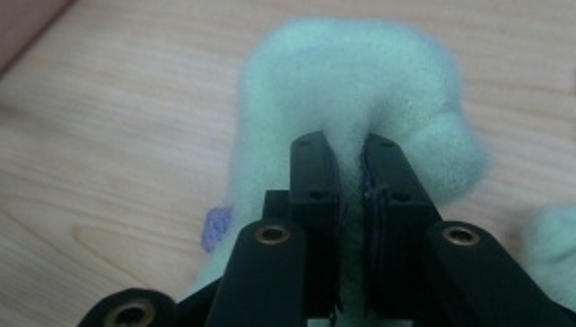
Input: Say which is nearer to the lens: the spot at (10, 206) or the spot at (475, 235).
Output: Should be the spot at (475, 235).
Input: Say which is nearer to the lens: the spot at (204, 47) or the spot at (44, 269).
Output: Should be the spot at (44, 269).
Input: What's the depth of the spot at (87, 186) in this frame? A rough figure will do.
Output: The depth is 19 centimeters.
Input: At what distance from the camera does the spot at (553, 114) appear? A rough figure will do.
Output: 18 centimeters from the camera.
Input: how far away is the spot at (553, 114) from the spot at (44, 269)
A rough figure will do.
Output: Just about 22 centimeters.
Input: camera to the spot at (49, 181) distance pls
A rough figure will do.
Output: 20 centimeters or so.
